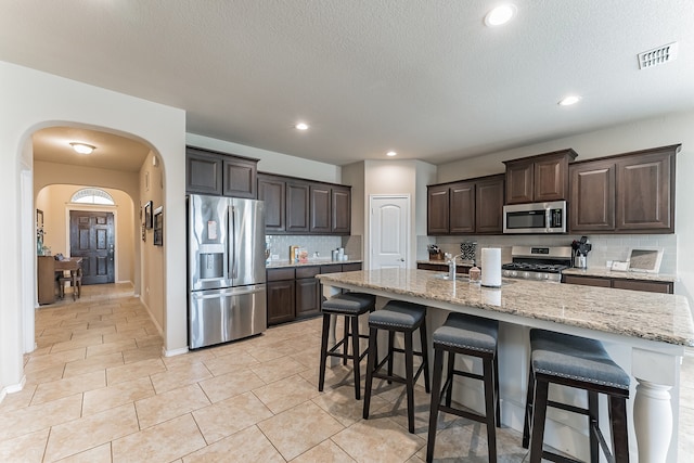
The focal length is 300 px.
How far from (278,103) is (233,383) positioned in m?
2.73

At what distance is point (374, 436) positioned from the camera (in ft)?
6.33

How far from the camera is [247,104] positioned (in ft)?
10.3

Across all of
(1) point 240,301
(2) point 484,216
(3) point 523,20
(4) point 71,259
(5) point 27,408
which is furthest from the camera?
(4) point 71,259

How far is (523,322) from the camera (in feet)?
5.18

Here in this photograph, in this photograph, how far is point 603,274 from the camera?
332 cm

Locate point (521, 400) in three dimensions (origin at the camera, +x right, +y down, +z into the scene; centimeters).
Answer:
(116, 112, 198)

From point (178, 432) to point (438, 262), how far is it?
4077 mm

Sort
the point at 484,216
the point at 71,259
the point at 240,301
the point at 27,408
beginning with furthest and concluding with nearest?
the point at 71,259 → the point at 484,216 → the point at 240,301 → the point at 27,408

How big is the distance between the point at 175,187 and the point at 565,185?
4682mm

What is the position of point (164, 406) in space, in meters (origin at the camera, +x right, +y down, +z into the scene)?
(-1.39, 1.33, 2.27)

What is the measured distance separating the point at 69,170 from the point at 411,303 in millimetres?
6947

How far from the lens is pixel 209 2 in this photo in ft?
5.76

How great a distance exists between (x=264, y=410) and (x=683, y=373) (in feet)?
12.6

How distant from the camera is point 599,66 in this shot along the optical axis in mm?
2365

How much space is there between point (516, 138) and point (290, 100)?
10.3ft

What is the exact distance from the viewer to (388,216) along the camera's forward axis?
5.35 metres

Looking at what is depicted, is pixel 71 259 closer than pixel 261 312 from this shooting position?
No

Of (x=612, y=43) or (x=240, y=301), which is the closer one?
(x=612, y=43)

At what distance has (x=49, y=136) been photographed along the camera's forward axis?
13.5 ft

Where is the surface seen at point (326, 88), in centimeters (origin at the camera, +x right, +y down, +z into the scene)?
(-19, -133, 277)

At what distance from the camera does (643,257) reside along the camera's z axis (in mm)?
3451
